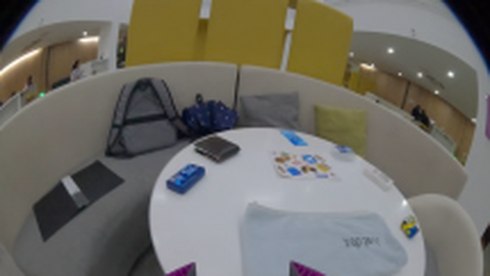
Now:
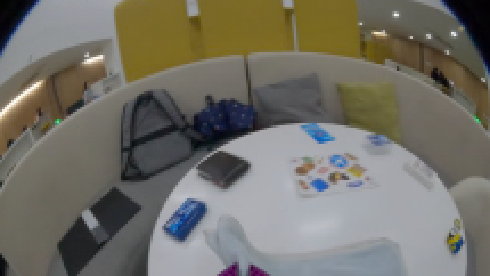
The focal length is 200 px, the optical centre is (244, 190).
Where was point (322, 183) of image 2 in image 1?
[295, 171]
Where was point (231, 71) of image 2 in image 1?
[224, 77]
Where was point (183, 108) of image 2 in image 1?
[175, 100]
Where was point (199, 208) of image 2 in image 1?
[199, 171]
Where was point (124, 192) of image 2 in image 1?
[107, 166]
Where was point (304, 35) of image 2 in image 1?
[295, 57]
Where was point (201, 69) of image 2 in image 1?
[199, 69]
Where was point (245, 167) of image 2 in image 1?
[235, 150]
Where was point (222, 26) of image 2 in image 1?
[226, 34]
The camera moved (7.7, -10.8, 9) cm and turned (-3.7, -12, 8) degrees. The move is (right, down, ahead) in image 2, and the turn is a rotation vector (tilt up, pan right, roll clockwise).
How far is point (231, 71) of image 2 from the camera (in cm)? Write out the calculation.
Same point in image 1: (224, 77)
Lens distortion: too large to triangulate
Depth by eye ≈ 107.2 cm
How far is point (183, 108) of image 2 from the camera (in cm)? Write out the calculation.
Same point in image 1: (175, 100)
Lens distortion: too large to triangulate
Depth by eye ≈ 112.0 cm
